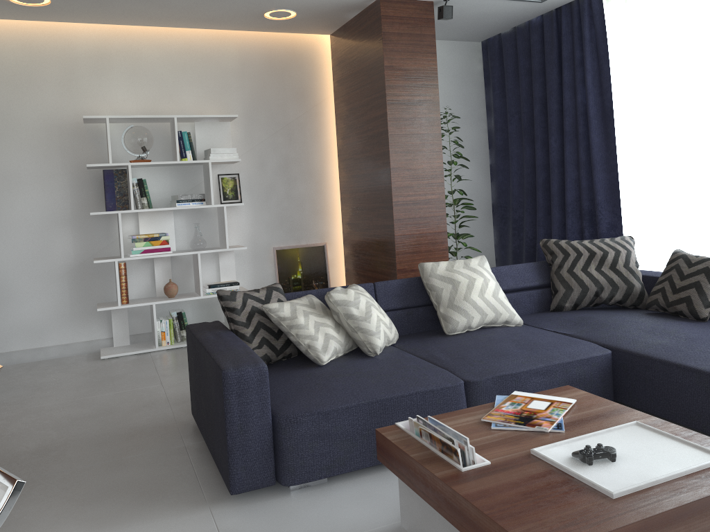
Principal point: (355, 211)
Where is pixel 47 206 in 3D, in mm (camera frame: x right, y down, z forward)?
(-2357, -35, 4695)

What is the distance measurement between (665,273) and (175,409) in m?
2.86

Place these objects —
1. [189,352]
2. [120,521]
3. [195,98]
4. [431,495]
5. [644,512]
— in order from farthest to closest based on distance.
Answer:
[195,98] > [189,352] > [120,521] > [431,495] > [644,512]

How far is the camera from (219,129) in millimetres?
5173

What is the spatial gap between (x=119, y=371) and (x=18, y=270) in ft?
3.95

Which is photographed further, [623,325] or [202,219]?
[202,219]

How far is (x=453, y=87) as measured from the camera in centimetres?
597

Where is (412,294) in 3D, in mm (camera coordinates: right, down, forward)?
(332, 474, 3512)

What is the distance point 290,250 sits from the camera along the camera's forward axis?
17.8ft

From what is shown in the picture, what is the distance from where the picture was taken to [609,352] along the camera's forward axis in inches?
114

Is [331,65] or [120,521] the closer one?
[120,521]

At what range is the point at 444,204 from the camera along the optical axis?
15.5 ft

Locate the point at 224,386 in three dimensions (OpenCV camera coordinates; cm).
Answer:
(-47, 64, 223)

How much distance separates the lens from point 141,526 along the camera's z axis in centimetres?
213

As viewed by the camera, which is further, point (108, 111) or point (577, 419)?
point (108, 111)

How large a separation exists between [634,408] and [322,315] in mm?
1566

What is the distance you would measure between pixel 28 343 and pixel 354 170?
286 centimetres

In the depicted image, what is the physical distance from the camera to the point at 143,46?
196 inches

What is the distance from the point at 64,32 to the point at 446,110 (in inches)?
133

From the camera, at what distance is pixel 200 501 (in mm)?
2280

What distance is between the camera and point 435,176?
469 centimetres

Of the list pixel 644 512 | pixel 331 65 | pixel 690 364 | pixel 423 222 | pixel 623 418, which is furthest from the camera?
pixel 331 65

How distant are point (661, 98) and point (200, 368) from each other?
3.57 meters
